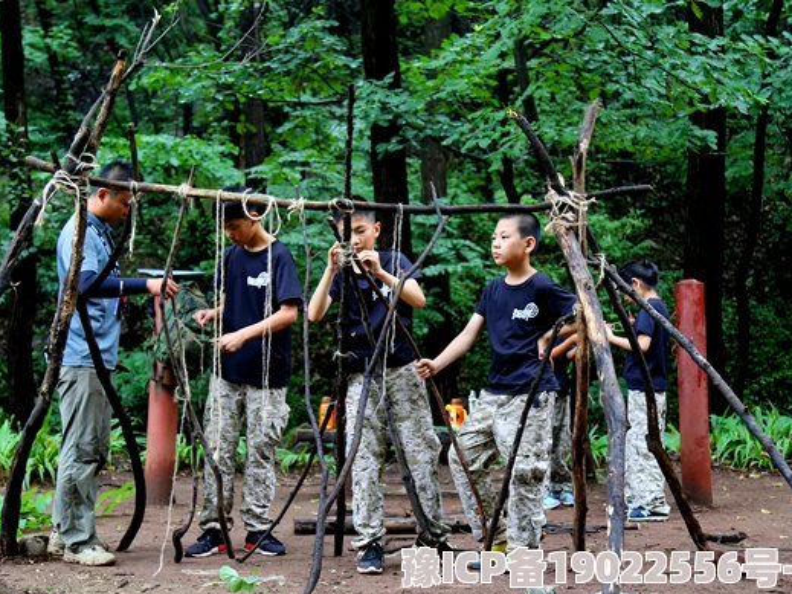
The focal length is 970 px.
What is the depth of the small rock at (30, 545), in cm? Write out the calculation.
Edge pixels: (17, 545), (47, 545)
Physical size ≈ 16.7 cm
Size in the image = 47 − 17 = 30 px
Depth = focal length × physical size / size in the image = 970 × 16.7 / 30 = 540.0 cm
